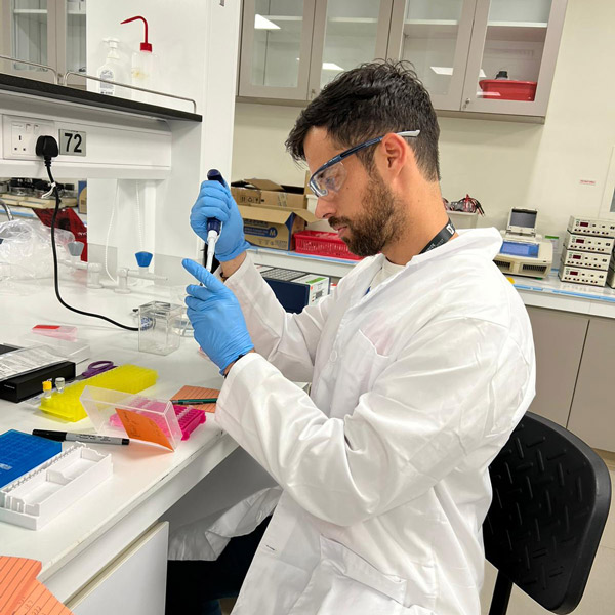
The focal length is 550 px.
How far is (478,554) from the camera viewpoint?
3.05 feet

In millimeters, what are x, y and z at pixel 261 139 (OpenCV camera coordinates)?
(-295, -1085, 3547)

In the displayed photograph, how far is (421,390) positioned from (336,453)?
156 millimetres

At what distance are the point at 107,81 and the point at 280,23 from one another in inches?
82.6

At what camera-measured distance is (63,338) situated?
128 cm

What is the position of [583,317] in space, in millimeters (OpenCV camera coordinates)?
(1273, 45, 2525)

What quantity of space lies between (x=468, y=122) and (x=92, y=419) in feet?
9.38

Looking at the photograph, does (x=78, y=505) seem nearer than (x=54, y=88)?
Yes

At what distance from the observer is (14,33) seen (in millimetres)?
3240

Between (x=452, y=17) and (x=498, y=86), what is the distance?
1.43 feet

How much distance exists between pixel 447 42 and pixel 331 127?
7.42 feet

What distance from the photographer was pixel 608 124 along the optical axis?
116 inches

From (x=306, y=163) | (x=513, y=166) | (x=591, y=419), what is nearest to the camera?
(x=306, y=163)

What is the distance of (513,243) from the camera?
108 inches

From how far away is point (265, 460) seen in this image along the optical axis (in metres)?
0.86

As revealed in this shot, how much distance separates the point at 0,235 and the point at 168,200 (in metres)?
0.55

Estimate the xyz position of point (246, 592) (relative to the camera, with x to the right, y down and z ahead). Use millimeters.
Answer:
(-104, 487, 934)

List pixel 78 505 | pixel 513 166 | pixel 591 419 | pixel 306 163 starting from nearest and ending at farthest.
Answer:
pixel 78 505
pixel 306 163
pixel 591 419
pixel 513 166

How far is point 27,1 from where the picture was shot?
10.6 ft

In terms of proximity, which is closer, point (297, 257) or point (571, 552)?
point (571, 552)

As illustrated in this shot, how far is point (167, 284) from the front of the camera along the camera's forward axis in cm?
177

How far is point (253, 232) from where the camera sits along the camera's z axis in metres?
3.07
